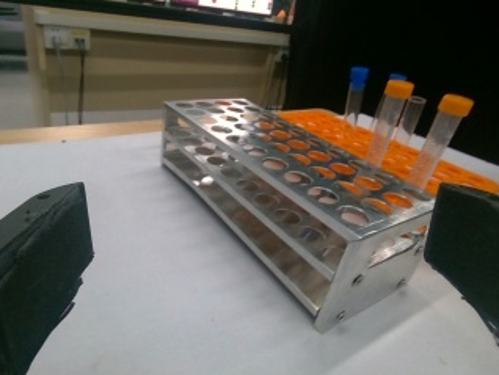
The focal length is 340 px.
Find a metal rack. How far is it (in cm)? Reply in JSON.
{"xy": [289, 195], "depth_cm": 21.3}
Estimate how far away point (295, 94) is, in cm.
156.2
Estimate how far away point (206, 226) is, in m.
0.293
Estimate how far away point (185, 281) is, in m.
0.233
